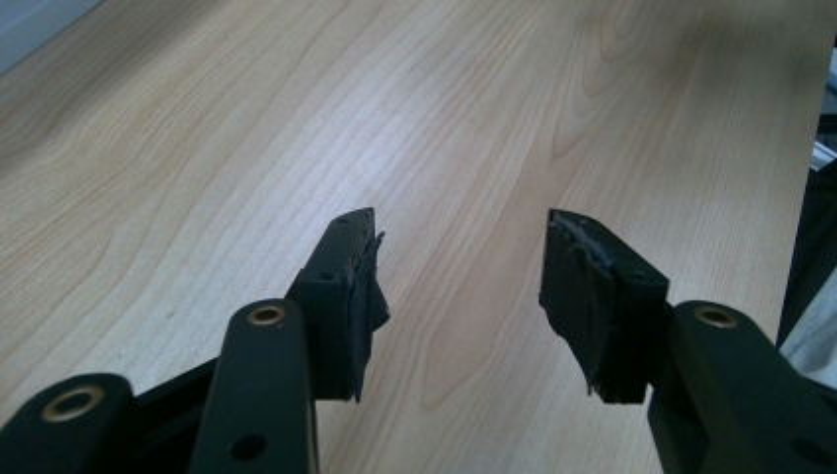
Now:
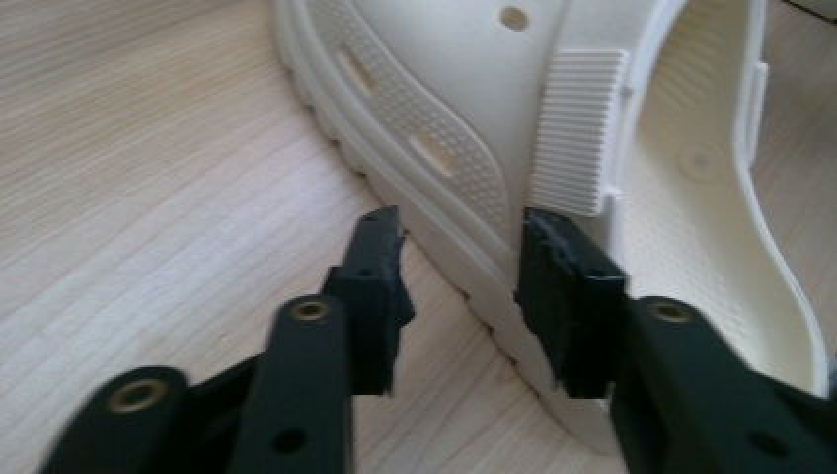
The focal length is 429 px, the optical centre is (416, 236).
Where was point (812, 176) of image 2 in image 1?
[694, 153]
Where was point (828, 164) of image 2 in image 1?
[710, 130]
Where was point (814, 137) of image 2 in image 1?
[686, 104]
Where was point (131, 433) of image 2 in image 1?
on the gripper
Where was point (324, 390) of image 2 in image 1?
on the gripper
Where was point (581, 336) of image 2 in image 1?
on the gripper
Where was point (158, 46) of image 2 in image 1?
out of view
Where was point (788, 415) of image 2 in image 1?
on the gripper
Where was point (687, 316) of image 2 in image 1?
on the gripper
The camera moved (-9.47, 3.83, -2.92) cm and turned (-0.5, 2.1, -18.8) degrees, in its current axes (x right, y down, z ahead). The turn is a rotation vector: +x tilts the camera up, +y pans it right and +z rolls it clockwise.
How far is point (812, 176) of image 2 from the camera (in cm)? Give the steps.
Match in image 1: (694, 153)
Lens distortion: small
Corrected for the turn = (694, 153) rotated by (0.5, -2.1, 18.8) degrees = (685, 241)
Parallax in x = 685 - 812 = -127 px
Pixels from centre = 685 - 416 = 269 px
Depth = (focal length * move right - pixels from centre * move ahead) / parallax = (429 * (-9.47) - 269 * (-2.92)) / (-127) = (-4062.63 - (-785.48)) / (-127) = -3277.15 / (-127) = 25.8 cm
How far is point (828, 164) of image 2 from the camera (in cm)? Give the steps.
Match in image 1: (710, 130)
Lens distortion: small
Corrected for the turn = (710, 130) rotated by (0.5, -2.1, 18.8) degrees = (706, 224)
Parallax in x = 706 - 828 = -122 px
Pixels from centre = 706 - 416 = 290 px
Depth = (focal length * move right - pixels from centre * move ahead) / parallax = (429 * (-9.47) - 290 * (-2.92)) / (-122) = (-4062.63 - (-846.8)) / (-122) = -3215.83 / (-122) = 26.4 cm
